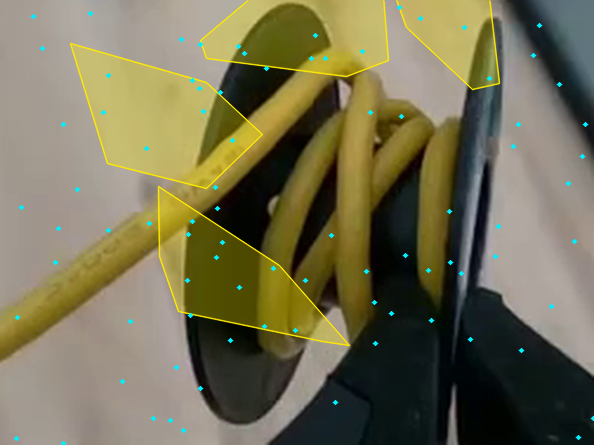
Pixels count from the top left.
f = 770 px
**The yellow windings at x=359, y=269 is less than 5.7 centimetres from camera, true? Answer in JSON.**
{"estimate": false}

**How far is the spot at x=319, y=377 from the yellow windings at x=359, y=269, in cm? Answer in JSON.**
{"estimate_cm": 34.6}

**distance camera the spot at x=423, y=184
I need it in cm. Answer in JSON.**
{"estimate_cm": 10.8}

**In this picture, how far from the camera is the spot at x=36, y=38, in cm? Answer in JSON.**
{"estimate_cm": 48.2}

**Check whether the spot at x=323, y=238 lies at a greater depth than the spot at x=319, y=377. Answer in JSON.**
{"estimate": false}

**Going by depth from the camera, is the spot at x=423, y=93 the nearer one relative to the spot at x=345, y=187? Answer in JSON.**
{"estimate": false}

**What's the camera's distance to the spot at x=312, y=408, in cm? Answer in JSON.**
{"estimate_cm": 7.0}

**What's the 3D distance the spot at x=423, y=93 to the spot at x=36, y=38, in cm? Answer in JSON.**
{"estimate_cm": 27.0}

